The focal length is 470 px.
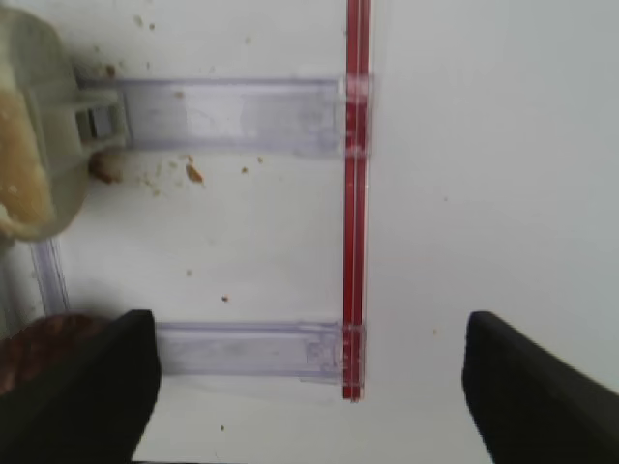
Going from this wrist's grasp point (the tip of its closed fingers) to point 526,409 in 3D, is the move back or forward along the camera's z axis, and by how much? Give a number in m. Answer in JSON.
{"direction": "back", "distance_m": 0.030}

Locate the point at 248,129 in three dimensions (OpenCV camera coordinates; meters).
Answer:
(-0.030, -0.042, 0.225)

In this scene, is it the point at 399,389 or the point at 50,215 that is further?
the point at 399,389

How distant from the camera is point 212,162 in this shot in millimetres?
232

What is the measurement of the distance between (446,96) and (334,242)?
89 mm

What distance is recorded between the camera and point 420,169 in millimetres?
227

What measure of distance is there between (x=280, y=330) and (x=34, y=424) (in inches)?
7.74

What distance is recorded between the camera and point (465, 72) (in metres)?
0.21

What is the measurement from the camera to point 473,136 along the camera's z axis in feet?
0.72

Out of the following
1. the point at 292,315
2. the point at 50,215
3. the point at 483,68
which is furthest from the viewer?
the point at 292,315

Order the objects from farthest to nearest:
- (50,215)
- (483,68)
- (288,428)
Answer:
(288,428) → (483,68) → (50,215)

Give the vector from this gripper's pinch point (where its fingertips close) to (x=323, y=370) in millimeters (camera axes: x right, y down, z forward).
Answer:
(7, 55, 152)

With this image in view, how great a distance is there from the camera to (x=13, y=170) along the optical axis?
0.15 meters

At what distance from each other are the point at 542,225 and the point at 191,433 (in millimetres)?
235

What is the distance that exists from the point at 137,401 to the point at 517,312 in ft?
0.68

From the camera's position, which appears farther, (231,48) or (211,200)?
(211,200)

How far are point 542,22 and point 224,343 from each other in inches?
8.79

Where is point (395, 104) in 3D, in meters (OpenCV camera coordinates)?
(0.038, -0.052, 0.218)

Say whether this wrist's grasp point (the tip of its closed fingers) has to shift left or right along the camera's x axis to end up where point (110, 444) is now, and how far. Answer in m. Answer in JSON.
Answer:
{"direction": "left", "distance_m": 0.040}

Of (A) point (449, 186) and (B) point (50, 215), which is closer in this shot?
(B) point (50, 215)

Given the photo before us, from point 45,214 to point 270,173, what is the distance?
0.10 metres

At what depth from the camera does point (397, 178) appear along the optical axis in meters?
0.23

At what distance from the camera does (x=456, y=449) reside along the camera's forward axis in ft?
0.94

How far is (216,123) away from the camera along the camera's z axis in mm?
225

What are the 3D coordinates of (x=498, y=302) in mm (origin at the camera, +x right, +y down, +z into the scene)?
(98, 45, 250)

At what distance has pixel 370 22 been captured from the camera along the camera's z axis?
206mm

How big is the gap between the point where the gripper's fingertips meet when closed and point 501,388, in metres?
0.04
